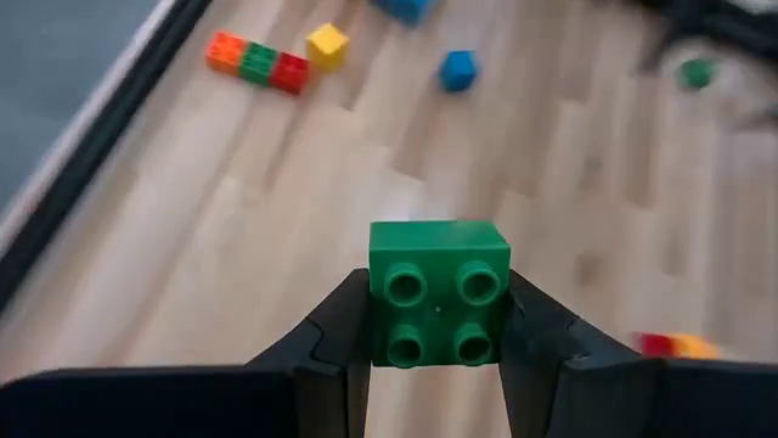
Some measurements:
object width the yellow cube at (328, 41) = 4 centimeters
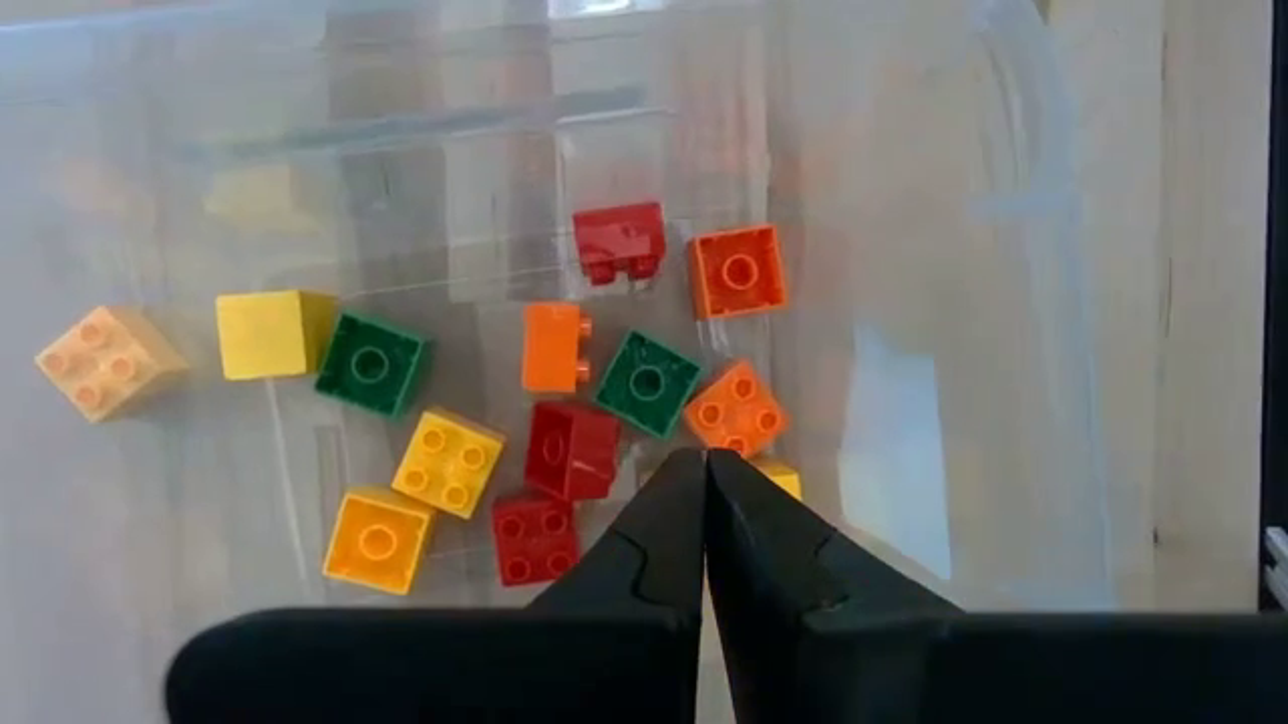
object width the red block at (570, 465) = 4 centimeters
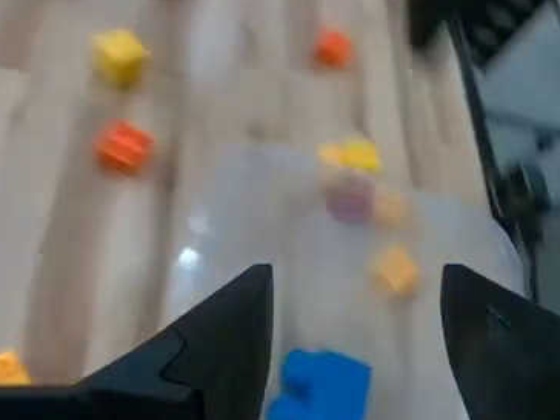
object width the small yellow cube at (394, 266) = 4 centimeters
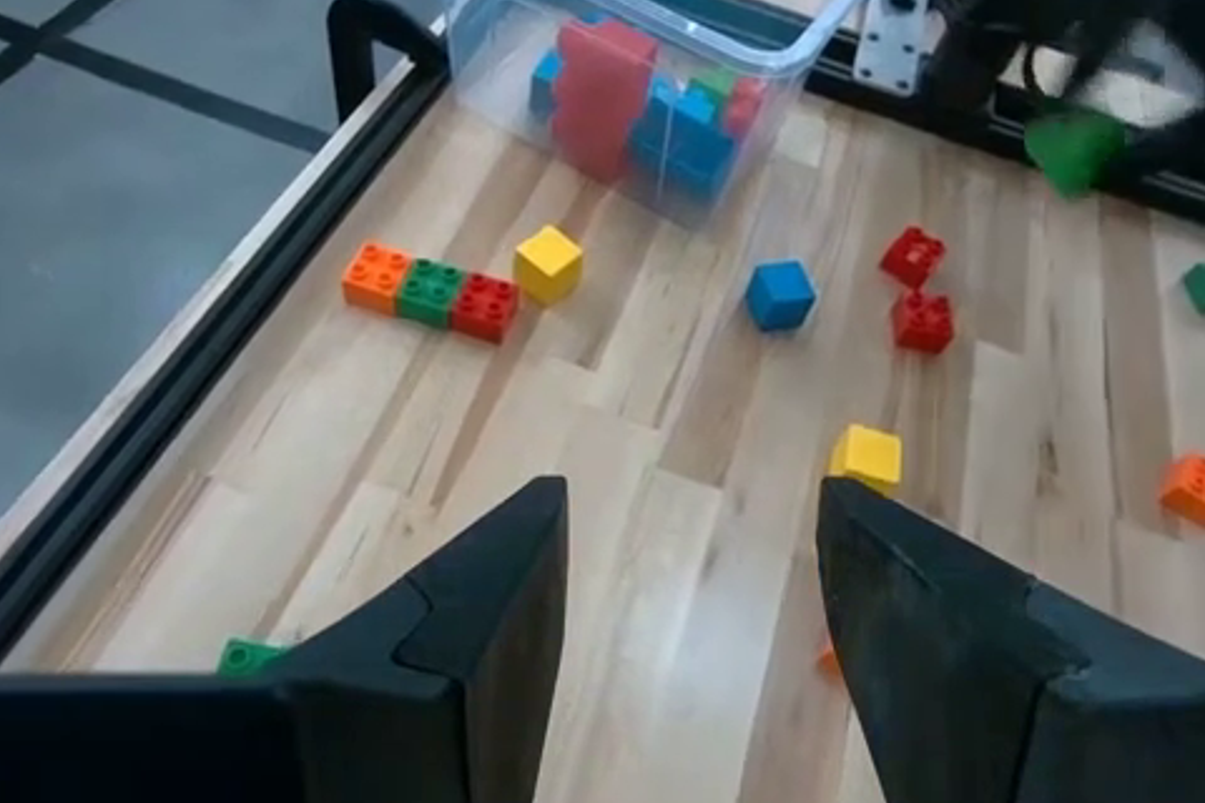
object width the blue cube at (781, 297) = 4 centimeters
